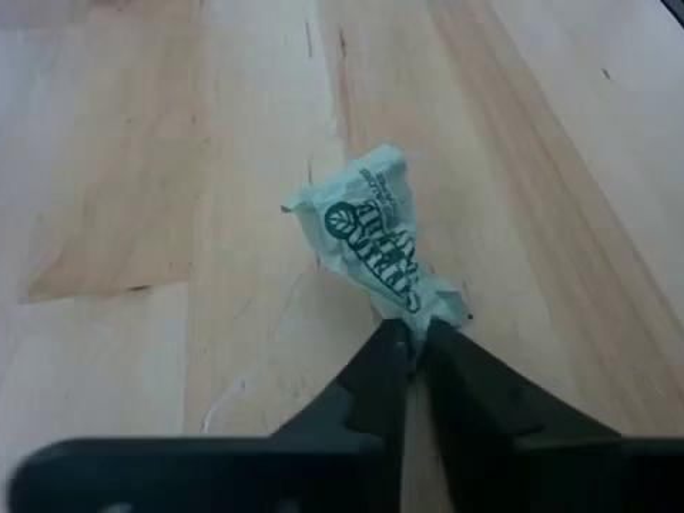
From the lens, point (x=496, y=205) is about 5 in away.
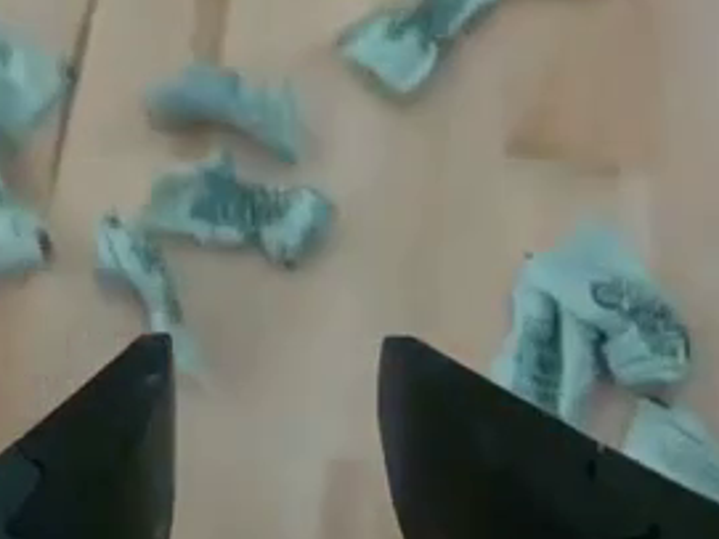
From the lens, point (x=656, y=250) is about 10 in away.
